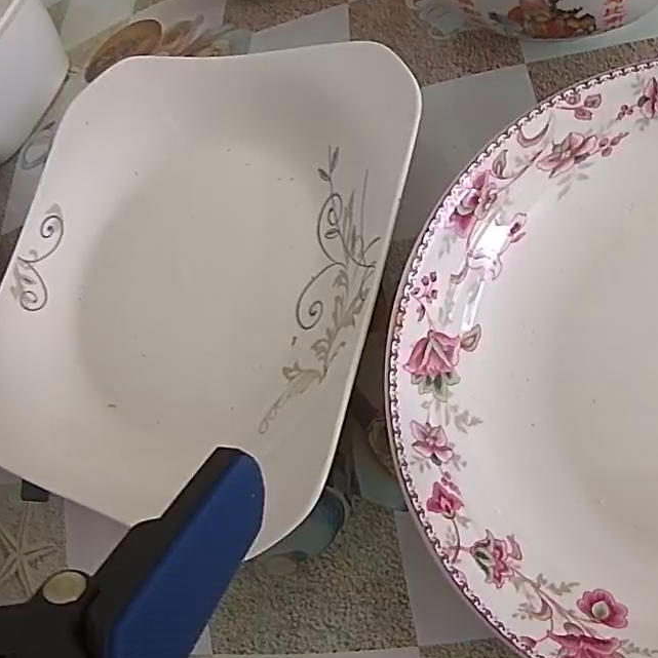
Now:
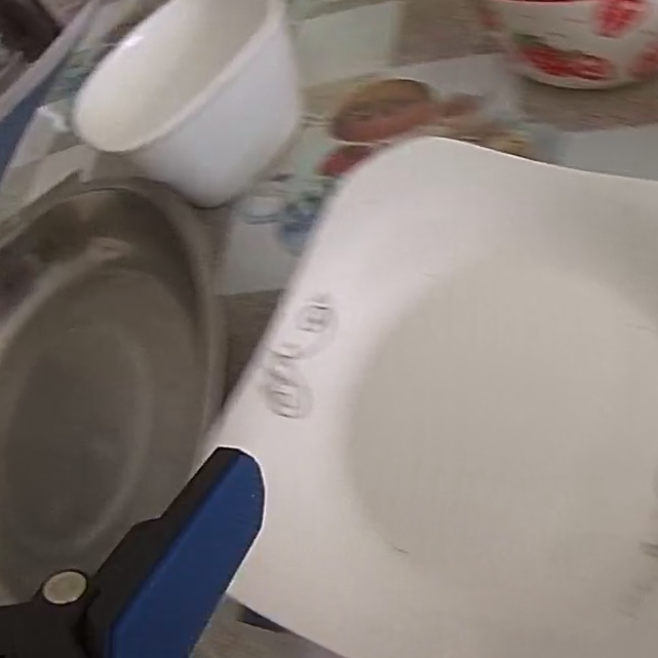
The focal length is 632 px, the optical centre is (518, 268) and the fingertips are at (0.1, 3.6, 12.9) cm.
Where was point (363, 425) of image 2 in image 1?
[87, 307]
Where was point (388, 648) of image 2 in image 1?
[107, 491]
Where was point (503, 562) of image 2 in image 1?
[182, 401]
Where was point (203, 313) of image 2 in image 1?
out of view
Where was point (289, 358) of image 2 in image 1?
[32, 262]
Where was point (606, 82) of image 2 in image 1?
out of view
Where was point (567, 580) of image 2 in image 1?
[227, 410]
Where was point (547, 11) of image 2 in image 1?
out of view
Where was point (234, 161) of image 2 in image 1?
[8, 120]
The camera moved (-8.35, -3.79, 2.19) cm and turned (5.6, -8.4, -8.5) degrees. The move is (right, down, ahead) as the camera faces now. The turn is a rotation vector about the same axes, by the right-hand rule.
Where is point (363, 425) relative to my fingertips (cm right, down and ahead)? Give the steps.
Match in image 1: (87, 307)
Lens distortion: too large to triangulate
Depth by eye ≈ 19.6 cm
Right of the camera ≈ -5.0 cm
Down from the camera ≈ 5.1 cm
From the fingertips = (right, down, depth) - fingertips = (-5.0, 5.1, 19.6) - (0.1, 3.6, 12.9) = (-5.1, 1.5, 6.7) cm
Between the fingers? no
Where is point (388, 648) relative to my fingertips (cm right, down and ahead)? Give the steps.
Match in image 1: (107, 491)
Lens distortion: too large to triangulate
Depth by eye ≈ 14.5 cm
Right of the camera ≈ -3.5 cm
Down from the camera ≈ 10.2 cm
From the fingertips = (right, down, depth) - fingertips = (-3.5, 10.2, 14.5) - (0.1, 3.6, 12.9) = (-3.6, 6.6, 1.6) cm
Between the fingers? no
